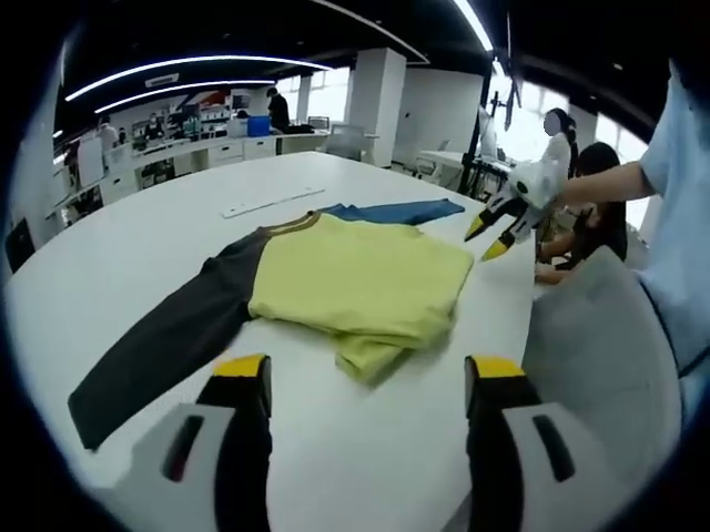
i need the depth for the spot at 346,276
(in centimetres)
That's 31.2cm.
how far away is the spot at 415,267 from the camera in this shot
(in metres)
Depth: 0.350m.
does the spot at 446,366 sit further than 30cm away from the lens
nope
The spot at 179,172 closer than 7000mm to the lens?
yep
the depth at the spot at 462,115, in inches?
Its depth is about 146.5in.
